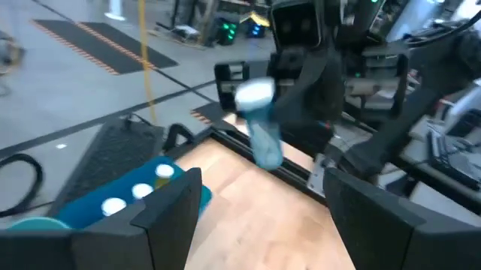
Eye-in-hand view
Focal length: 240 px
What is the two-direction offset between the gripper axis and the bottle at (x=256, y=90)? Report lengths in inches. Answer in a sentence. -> That's 0.0 inches to the left and 1.1 inches up.
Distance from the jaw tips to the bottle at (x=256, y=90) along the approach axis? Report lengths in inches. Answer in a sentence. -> The bottle at (x=256, y=90) is 3.0 inches ahead.
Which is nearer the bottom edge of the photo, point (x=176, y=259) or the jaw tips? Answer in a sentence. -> Point (x=176, y=259) is closer to the bottom edge than the jaw tips.
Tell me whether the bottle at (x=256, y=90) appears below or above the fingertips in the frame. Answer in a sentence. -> The bottle at (x=256, y=90) appears above the fingertips in the frame.
